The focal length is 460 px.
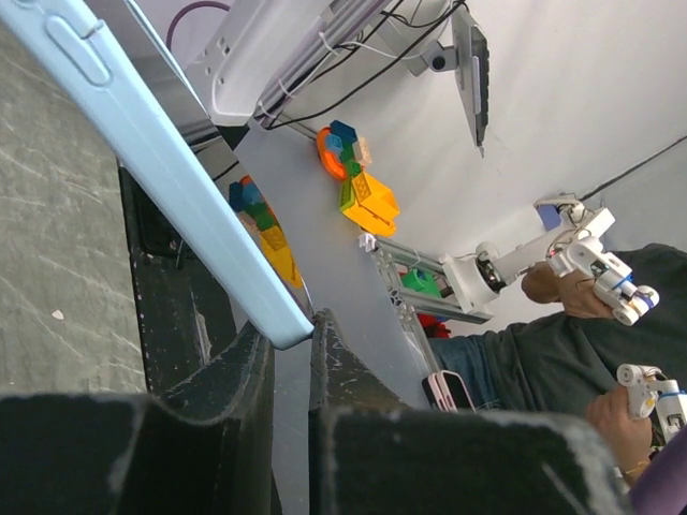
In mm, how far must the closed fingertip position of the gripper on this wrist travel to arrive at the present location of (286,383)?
62

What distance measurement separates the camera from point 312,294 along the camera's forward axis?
68.1 centimetres

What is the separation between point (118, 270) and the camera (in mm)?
449

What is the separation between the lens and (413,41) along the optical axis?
0.81m

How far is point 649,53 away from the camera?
4.840ft

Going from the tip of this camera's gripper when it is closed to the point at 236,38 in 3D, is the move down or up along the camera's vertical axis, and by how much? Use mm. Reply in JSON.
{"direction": "up", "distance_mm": 209}

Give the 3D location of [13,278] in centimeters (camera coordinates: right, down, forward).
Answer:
(-27.3, 1.7, 36.4)

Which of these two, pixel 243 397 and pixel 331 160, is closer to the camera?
pixel 243 397

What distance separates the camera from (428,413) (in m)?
0.03

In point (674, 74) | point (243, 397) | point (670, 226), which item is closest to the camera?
point (243, 397)

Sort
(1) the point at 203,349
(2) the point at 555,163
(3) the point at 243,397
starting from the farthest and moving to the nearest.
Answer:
(2) the point at 555,163 → (1) the point at 203,349 → (3) the point at 243,397

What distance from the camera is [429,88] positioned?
1.26m

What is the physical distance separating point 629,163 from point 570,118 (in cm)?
76.2

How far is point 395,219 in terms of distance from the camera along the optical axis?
1.89 metres

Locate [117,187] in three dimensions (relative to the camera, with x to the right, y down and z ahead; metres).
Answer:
(-0.255, -0.079, 0.506)

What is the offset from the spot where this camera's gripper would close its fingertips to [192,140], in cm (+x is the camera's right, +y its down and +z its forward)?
(-13.3, -13.4, 29.8)

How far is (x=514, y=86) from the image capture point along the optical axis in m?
1.40

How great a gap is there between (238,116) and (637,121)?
75.59 inches

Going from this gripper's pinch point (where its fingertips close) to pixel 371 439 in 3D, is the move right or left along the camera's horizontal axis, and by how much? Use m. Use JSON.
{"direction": "right", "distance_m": 0.017}

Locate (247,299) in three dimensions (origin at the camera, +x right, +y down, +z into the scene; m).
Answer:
(-0.024, 0.010, 0.113)

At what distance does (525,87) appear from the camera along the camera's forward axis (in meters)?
1.42

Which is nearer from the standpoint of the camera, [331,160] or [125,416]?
[125,416]

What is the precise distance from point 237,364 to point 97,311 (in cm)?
37.4

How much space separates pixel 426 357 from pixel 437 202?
114.6cm

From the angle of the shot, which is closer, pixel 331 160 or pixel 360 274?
pixel 360 274

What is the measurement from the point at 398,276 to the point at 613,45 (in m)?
1.02

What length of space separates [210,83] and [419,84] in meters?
0.91
